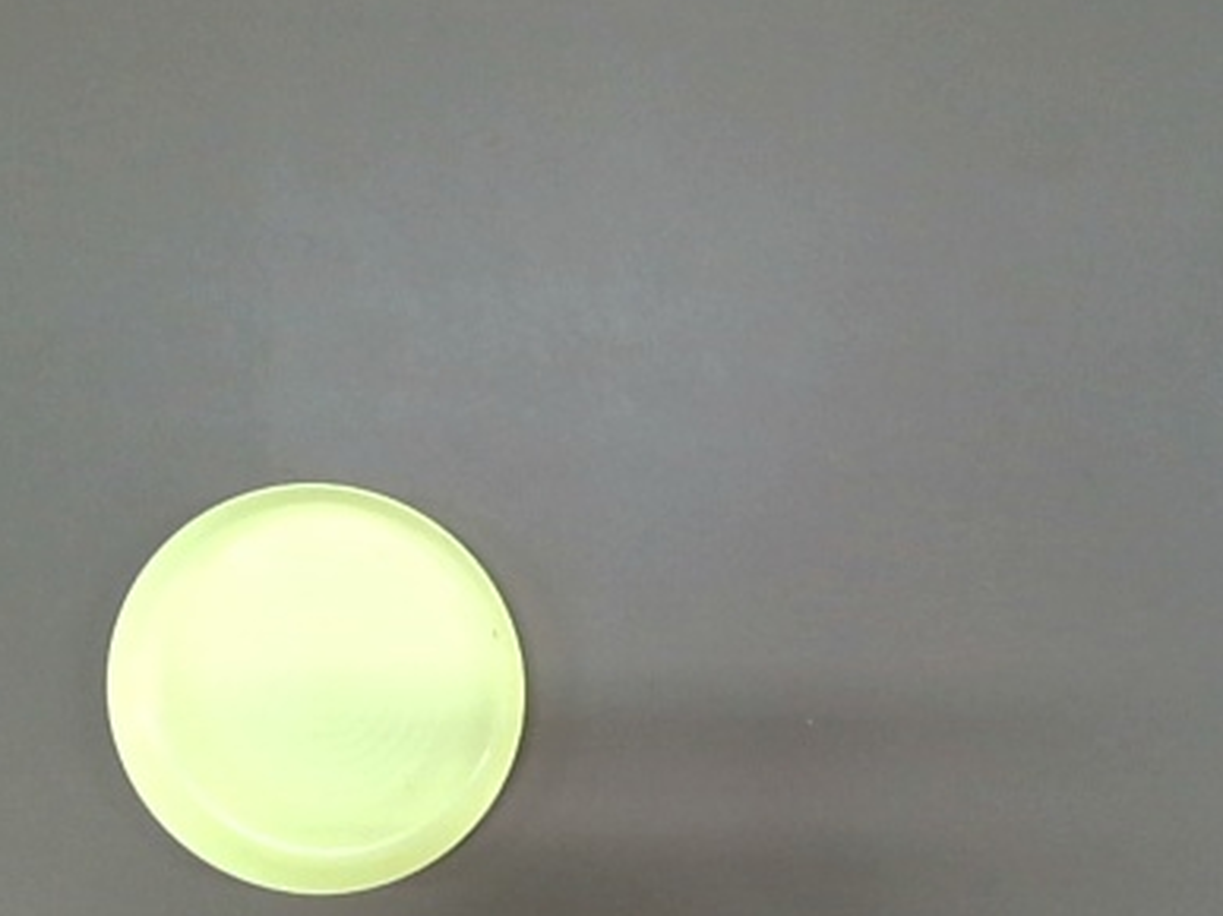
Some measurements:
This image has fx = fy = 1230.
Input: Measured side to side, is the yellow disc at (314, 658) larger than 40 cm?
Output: Nope.
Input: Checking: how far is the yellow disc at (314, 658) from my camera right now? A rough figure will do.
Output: Roughly 22 in from the viewpoint.
